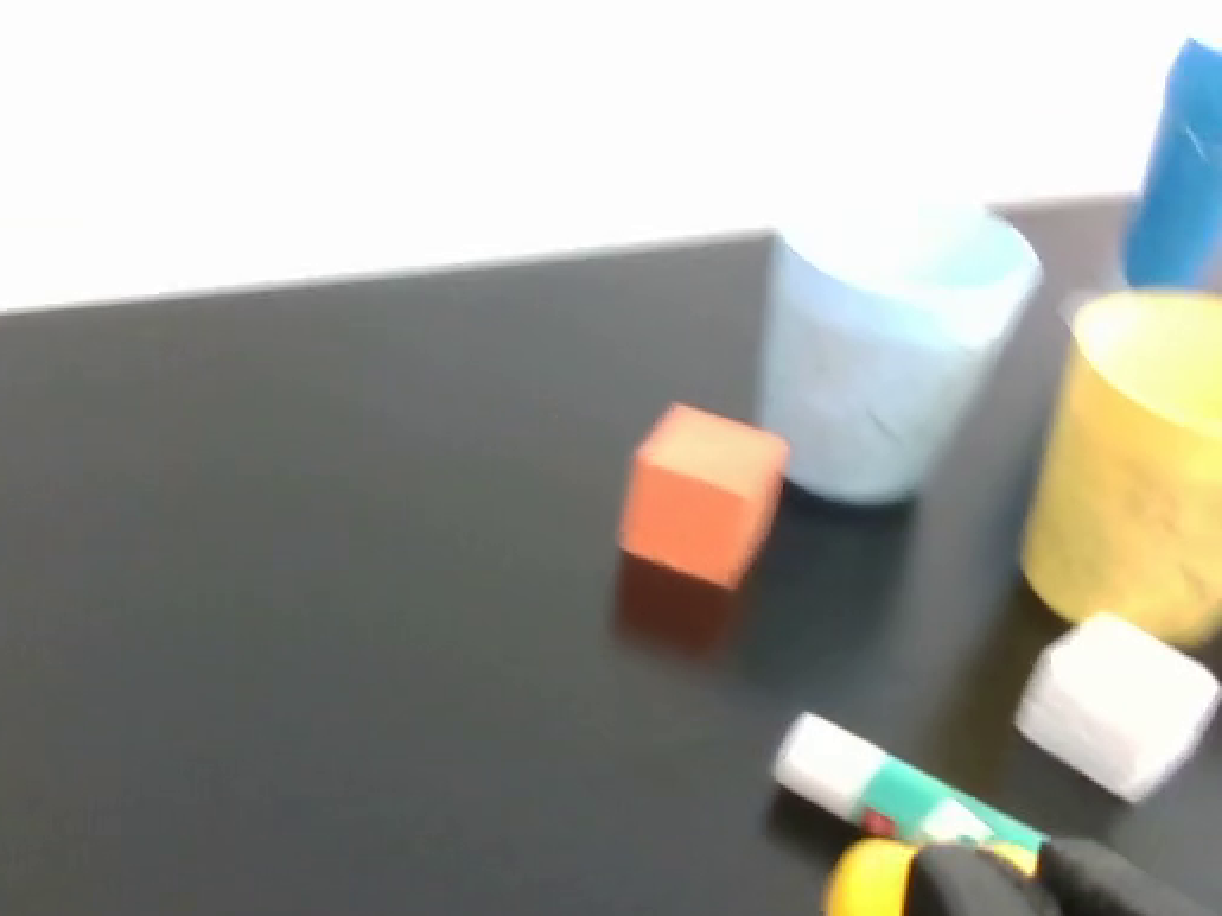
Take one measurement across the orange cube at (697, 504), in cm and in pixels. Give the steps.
True size ~ 5.0 cm
Endpoints: (675, 572), (726, 419)
Size in pixels = sqrt((726 - 675)**2 + (572 - 419)**2) = 161 px
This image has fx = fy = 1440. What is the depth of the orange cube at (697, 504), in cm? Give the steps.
Distance = focal length * true size / size in pixels = 1440 * 5.0 / 161 = 44.7 cm
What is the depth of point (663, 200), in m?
0.667
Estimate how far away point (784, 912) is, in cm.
34.4
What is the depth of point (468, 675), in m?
0.409
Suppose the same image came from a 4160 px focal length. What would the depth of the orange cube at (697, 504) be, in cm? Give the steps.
Distance = focal length * true size / size in pixels = 4160 * 5.0 / 161 = 129.2 cm
